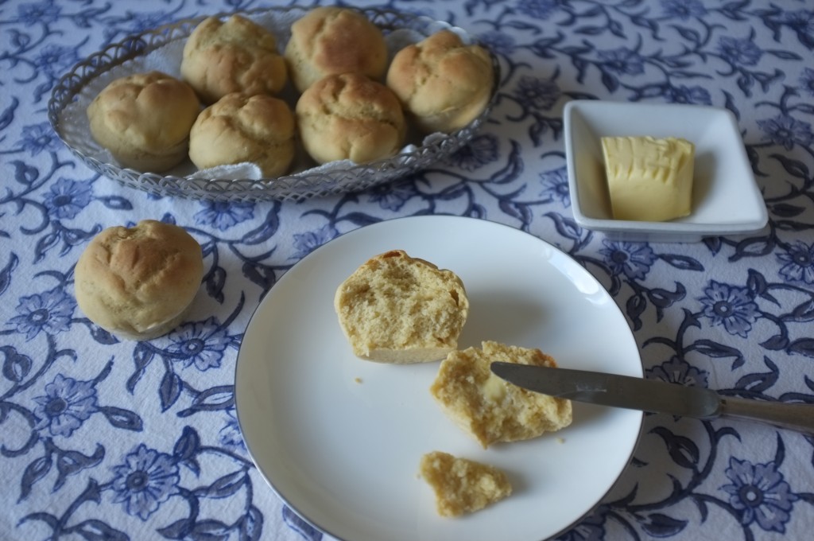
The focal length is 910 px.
Operator: The oval serving basket near (224, 187) length?
Robot: 0.259 meters.
Operator: Tell me the distance between the golden brown bread roll near (139, 278) and the bread roll crust near (497, 395).
Robot: 0.189 meters.
Operator: Let's figure out how wide the golden brown bread roll near (139, 278) is.
Robot: 0.068 meters.
Operator: Give me the width of the pat of butter near (649, 177), please.
Robot: 0.051 meters.
Operator: Measure the straight-line distance from the torn piece of bread near (402, 309) to the oval serving basket near (224, 187).
Robot: 0.125 meters.
Operator: nearer the camera? the oval serving basket near (224, 187) or the bread roll crust near (497, 395)
Robot: The bread roll crust.
